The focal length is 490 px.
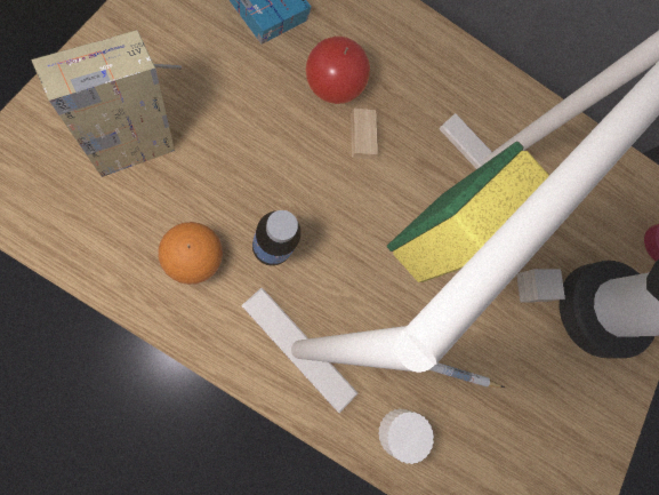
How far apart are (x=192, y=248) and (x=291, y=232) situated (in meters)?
0.10

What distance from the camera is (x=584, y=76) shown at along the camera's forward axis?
0.94m

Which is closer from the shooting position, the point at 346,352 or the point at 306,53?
the point at 346,352

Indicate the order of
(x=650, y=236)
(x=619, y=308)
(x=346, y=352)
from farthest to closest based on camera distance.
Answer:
1. (x=650, y=236)
2. (x=619, y=308)
3. (x=346, y=352)

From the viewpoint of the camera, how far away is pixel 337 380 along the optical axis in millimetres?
542

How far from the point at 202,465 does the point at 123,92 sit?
920mm

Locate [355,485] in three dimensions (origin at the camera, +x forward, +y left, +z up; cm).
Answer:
(114.5, -6.1, -55.4)

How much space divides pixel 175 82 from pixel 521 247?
494mm

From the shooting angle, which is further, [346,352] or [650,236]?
[650,236]

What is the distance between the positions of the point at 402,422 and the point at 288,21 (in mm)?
499

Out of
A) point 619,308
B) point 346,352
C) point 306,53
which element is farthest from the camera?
point 306,53

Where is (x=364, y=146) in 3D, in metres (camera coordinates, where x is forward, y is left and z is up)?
(0.604, -0.044, 0.125)

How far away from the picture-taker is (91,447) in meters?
1.04

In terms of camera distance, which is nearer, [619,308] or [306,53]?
[619,308]

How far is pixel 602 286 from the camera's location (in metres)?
0.61

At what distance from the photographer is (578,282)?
61.0 centimetres

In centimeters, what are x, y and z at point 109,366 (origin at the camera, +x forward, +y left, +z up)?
(108.3, 49.3, -26.5)

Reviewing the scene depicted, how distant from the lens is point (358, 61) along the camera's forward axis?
1.852 ft

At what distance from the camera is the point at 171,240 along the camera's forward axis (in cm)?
49.0

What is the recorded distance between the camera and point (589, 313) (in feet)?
1.97

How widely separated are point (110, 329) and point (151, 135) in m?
0.74

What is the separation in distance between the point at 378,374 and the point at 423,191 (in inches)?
9.27

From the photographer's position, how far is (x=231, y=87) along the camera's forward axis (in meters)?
0.60
